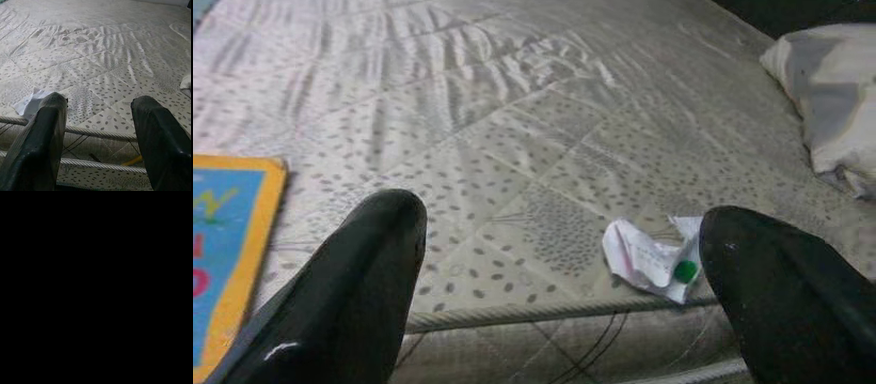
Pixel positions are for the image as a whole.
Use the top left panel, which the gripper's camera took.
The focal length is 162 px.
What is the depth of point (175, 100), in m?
0.404
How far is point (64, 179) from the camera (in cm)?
37.9
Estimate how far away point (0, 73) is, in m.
0.405
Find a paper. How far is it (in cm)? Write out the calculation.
Location: (31, 103)
Endpoints: (20, 115), (40, 89)
Apparent size = sqrt((40 - 20)^2 + (115 - 89)^2) = 33 px
Physical size: about 5.8 cm
Distance from the camera = focal length * physical size / apparent size = 162 * 5.8 / 33 = 28.5 cm
